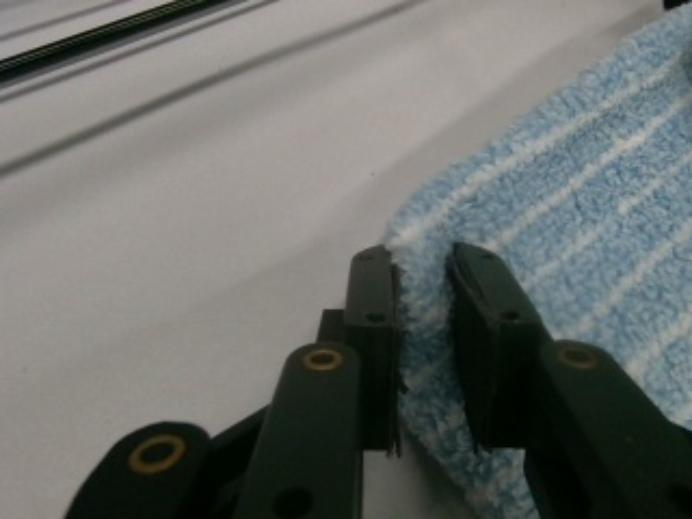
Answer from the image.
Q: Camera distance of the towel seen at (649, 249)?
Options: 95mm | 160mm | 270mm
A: 95mm
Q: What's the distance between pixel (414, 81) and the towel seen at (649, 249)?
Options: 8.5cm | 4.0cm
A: 8.5cm
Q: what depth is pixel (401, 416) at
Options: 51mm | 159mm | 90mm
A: 90mm
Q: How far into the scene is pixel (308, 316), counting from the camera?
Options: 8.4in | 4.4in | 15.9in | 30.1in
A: 4.4in
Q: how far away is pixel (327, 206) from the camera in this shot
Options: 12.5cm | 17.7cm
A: 12.5cm
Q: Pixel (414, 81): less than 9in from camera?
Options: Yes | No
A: Yes
